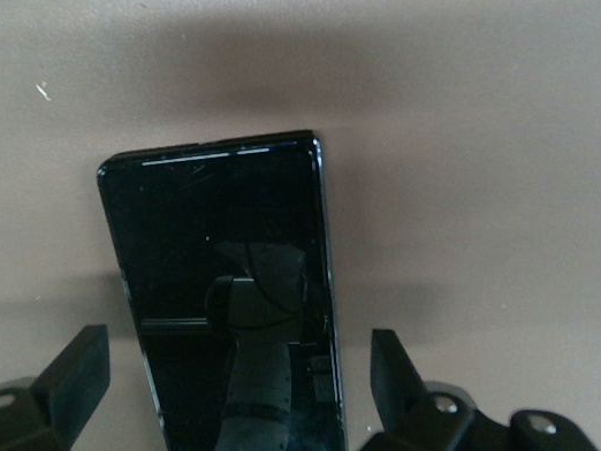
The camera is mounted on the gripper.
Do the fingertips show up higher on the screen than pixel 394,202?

no

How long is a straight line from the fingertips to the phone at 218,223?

4.9 centimetres

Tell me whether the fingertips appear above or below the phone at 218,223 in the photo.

below

